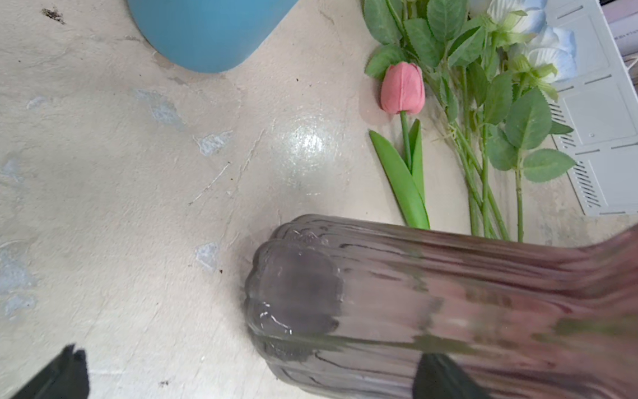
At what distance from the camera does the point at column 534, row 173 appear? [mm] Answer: 443 millimetres.
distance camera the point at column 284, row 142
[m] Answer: 0.282 metres.
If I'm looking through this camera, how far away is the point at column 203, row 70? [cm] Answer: 23.3 centimetres.
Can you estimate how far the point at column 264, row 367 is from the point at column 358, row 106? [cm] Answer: 20.8 centimetres.
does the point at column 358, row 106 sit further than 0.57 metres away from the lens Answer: No.
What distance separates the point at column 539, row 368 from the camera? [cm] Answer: 13.3 centimetres.
